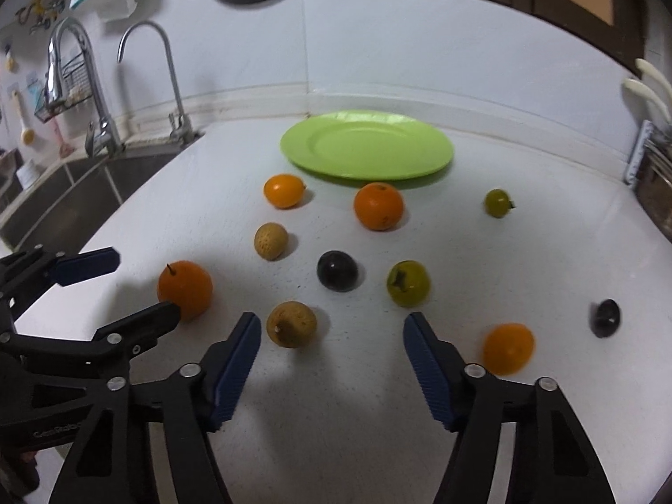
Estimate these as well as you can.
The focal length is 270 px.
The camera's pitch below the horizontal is 46°.
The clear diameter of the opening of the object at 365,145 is 19cm.
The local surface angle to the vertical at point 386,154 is 89°.
